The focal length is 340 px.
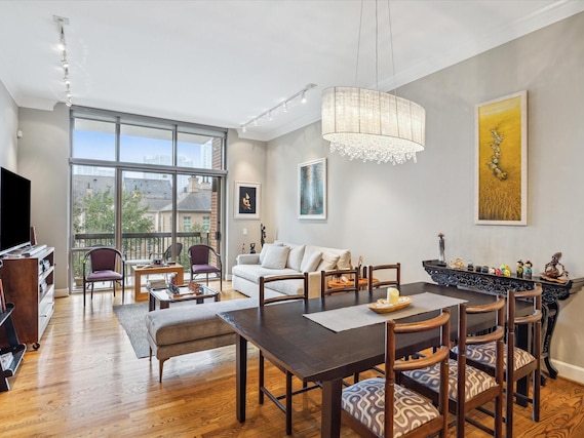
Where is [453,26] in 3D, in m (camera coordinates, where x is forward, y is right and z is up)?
(3.30, 1.52, 1.83)

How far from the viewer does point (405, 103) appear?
276 cm

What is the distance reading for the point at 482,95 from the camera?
3.55 metres

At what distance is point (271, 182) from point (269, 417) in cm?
538

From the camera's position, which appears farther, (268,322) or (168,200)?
(168,200)

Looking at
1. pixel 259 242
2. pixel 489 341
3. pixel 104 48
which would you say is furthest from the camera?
pixel 259 242

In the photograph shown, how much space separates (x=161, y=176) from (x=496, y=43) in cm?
548

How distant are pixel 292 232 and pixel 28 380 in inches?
179

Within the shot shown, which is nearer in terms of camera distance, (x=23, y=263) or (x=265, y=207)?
(x=23, y=263)

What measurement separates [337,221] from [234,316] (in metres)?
3.49

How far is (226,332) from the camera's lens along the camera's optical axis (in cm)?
306

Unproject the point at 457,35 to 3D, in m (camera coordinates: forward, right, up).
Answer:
(3.46, 1.64, 1.82)

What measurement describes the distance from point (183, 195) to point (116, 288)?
2096mm

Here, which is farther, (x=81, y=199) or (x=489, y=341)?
(x=81, y=199)

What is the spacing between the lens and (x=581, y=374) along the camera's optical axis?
2906mm

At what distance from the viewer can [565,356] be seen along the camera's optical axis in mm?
3014

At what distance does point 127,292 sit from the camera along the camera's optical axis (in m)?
5.78

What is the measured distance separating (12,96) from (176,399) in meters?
4.98

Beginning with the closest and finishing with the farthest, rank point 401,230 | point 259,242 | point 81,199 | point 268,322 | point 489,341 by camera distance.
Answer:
1. point 489,341
2. point 268,322
3. point 401,230
4. point 81,199
5. point 259,242

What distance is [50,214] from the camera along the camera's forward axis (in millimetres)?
5266

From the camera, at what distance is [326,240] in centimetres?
570

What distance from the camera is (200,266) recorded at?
598cm

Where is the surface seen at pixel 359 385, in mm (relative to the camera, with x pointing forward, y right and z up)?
(1819, 356, -880)
